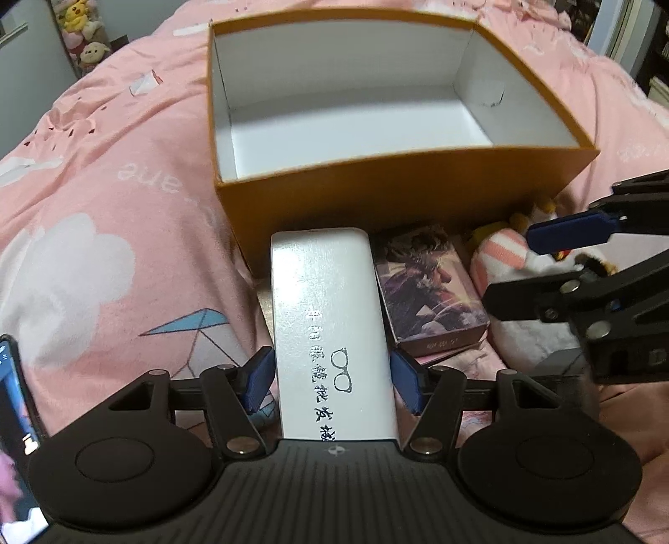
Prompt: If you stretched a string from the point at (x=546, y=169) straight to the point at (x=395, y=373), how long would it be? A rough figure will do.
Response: ~8 inches

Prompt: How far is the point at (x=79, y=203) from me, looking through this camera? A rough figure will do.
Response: ~6 inches

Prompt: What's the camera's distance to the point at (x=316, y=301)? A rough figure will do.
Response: ~6 inches

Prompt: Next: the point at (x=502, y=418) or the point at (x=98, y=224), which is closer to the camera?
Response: the point at (x=502, y=418)

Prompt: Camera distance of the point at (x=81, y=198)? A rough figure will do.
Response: ~6 inches

